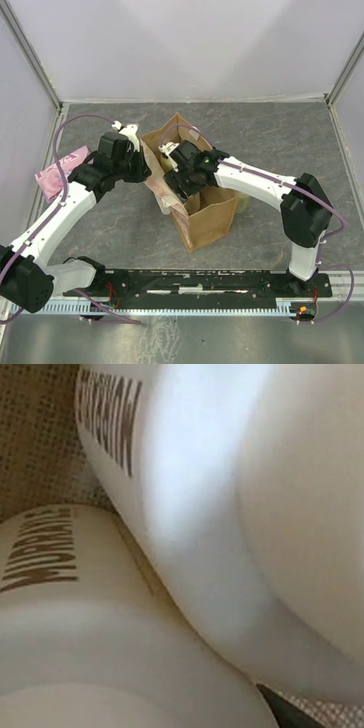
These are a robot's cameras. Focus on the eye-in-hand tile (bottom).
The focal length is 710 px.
Compute the norm of the vector from the spot at pixel (242,655) to the spot at pixel (60,557). [centimeters] No need to be exact.

5 centimetres.

The spot at pixel (60,557): less than 6 centimetres from camera? Write 1 for yes and 0 for no.

0

distance from camera to the spot at pixel (71,401) in centimeters? No need to be exact.

20 centimetres.

From where this photo was taken, how far away is the spot at pixel (217,453) in centimeters? No need to be exact.

9 centimetres.

Compare the spot at pixel (44,446) with the spot at pixel (242,719): which one is closer to the camera?

The spot at pixel (242,719).

Given 20 centimetres, is the spot at pixel (242,655) nearer the camera than that? Write 1 for yes and 0 for no.

1

